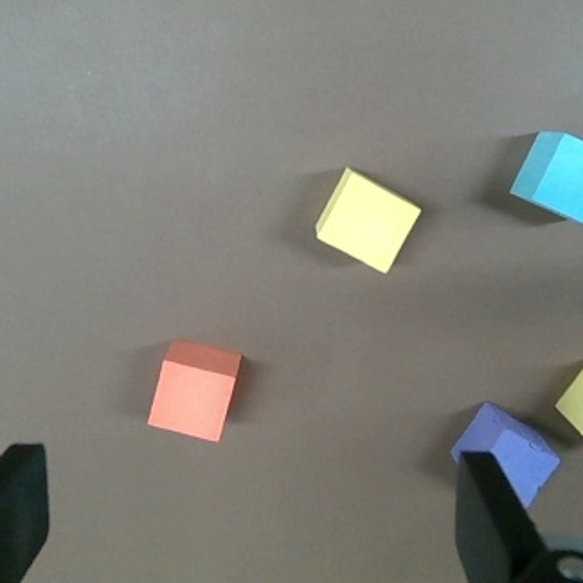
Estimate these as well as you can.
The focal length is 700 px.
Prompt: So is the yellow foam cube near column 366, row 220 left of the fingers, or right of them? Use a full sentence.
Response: To line up with the yellow foam cube near column 366, row 220, the gripper must shift right.

